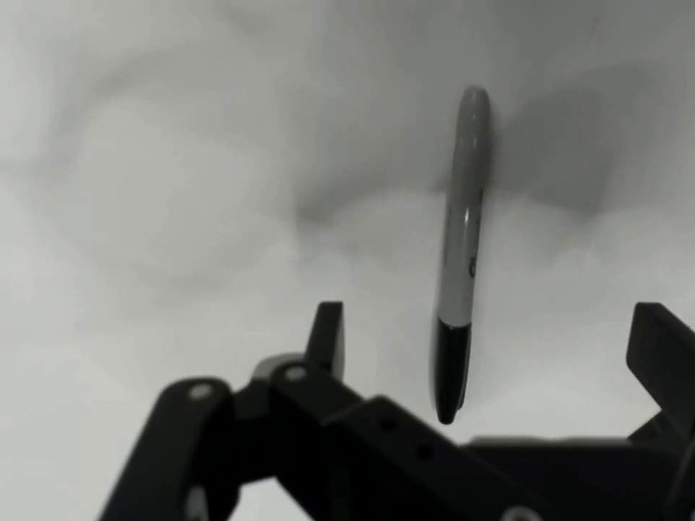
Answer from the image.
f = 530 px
Distance, the spot at (230, 286) to the spot at (163, 223)? Measure in millimeters. Number only.

34

Need depth of the spot at (98, 427) from the camera. Measure in millimeters. Number only.

242

Could you estimate how far the spot at (474, 37) is from the camera? Measure in millimeters. Number only.

168

Is the spot at (686, 393) farther from the camera than the spot at (163, 223)? Reply YES or NO.

NO

Of the spot at (95, 327) and the spot at (174, 143), which lies nearer to the camera?

spot at (174, 143)

How far do you reckon the spot at (98, 427) is from the spot at (174, 143)? Measure in millimeters. Number only.

136

From where this photo was taken, how far away is the spot at (230, 286)? Measure in millimeters. Number only.

210

